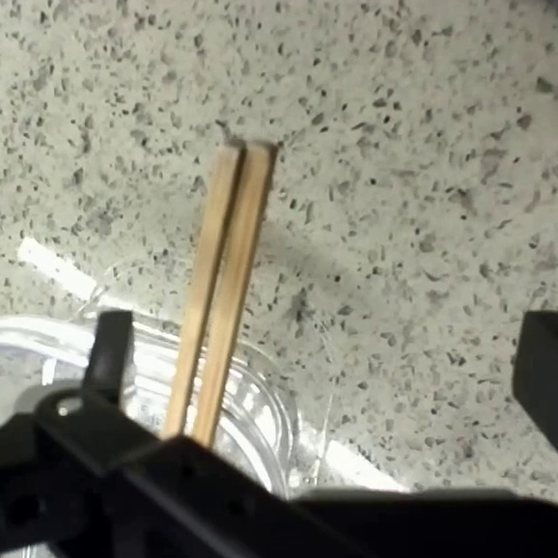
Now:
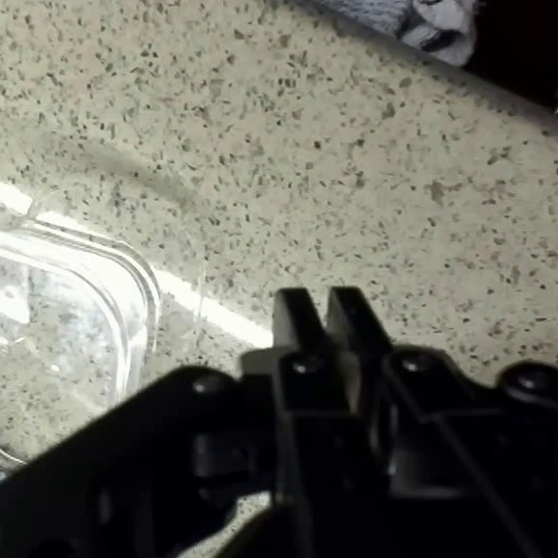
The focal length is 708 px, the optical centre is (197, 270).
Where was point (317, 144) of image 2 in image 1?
out of view
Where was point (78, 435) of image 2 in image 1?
on the gripper
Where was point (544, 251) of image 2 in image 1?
out of view
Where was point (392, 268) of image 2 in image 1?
out of view
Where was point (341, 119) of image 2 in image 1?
out of view
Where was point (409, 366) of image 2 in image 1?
on the gripper
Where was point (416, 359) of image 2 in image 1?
on the gripper
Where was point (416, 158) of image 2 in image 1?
out of view
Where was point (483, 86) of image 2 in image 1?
out of view
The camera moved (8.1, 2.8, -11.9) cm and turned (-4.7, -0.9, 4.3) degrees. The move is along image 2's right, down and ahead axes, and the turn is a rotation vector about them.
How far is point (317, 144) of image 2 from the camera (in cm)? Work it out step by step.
Same point in image 1: out of view, so can't triangulate
Estimated depth ≈ 32.3 cm
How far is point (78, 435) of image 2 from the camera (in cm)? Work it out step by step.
Same point in image 1: it moves with the camera, so can't triangulate
Estimated depth ≈ 10.8 cm
